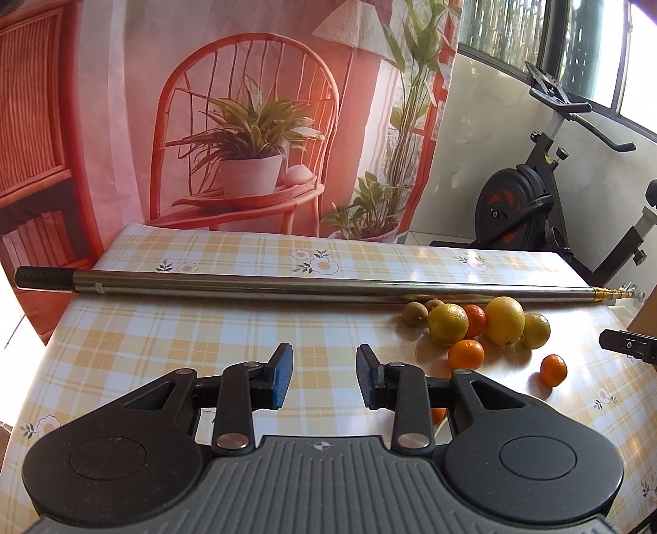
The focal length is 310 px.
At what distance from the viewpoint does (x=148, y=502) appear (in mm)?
37

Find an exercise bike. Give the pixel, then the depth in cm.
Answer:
(529, 201), 103.2 cm

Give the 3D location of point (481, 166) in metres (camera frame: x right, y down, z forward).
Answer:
(0.825, -0.585, 1.366)

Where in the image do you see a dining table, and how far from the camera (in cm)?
(172,328), 28.7 cm

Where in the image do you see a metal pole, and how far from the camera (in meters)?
(287, 285), 0.329 meters

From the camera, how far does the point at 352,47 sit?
525 millimetres

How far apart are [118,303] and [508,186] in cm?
145.0

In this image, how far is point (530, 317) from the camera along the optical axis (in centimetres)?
31.7

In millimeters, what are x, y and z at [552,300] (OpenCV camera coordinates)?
(379, 36, 401)

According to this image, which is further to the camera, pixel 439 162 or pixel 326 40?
pixel 439 162

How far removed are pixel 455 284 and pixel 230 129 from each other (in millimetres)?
452

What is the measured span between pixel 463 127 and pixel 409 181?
2.071ft

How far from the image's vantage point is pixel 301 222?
747 mm

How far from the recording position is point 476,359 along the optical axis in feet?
0.903

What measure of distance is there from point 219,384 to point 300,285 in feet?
0.791

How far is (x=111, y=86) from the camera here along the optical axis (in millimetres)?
306

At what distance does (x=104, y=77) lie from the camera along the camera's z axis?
28.8cm

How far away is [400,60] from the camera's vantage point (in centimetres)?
63.5

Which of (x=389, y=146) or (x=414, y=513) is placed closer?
(x=414, y=513)

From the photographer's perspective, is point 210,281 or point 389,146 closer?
point 210,281
